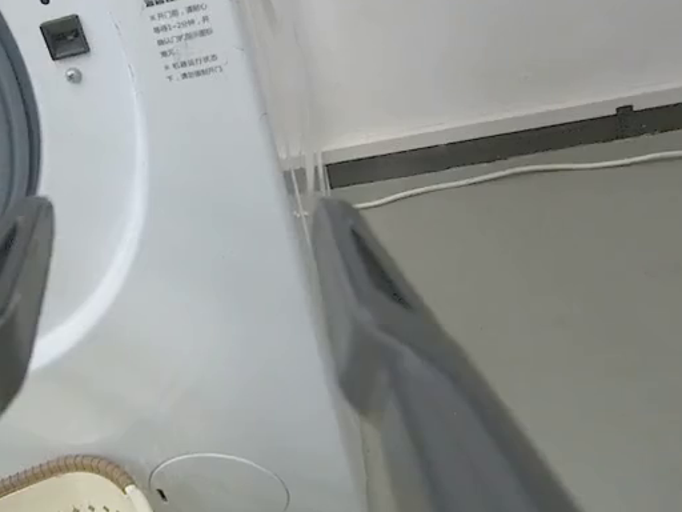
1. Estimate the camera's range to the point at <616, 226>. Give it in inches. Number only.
34
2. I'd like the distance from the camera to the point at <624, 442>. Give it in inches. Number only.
26
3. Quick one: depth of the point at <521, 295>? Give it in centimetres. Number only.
80
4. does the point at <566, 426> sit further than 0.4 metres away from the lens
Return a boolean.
True
